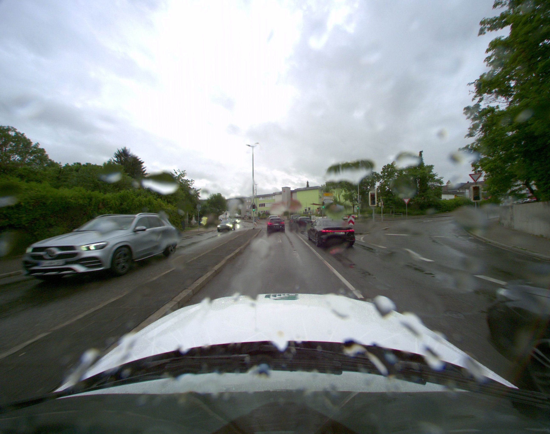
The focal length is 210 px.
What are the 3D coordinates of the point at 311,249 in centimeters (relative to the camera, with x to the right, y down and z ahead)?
(148, 152, 938)

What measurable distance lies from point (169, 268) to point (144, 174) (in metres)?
64.8

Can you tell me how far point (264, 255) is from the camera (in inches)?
319

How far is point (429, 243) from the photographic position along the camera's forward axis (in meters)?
10.6

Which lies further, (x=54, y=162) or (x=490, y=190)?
(x=54, y=162)

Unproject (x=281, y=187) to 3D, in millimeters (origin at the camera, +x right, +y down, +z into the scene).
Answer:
(1140, -10413, 77636)

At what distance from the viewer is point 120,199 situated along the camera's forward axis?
46.4 ft

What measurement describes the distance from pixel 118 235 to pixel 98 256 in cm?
69

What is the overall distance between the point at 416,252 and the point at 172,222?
10.4m

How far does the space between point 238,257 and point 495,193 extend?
84.4 ft

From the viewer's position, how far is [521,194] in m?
18.4

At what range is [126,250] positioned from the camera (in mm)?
5854

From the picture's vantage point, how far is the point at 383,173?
2028 inches

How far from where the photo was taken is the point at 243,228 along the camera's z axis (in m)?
28.4

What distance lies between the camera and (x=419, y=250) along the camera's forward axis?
8.59m

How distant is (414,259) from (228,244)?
775 centimetres

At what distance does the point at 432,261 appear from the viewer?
21.7ft

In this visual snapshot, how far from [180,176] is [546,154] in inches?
1842

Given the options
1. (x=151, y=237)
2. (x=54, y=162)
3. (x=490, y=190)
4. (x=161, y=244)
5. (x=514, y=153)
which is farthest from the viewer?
(x=54, y=162)

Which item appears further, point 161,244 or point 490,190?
point 490,190

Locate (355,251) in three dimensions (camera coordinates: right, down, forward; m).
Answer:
(3.33, 1.52, 8.95)

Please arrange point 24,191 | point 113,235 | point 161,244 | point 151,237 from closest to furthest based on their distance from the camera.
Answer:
1. point 113,235
2. point 151,237
3. point 161,244
4. point 24,191
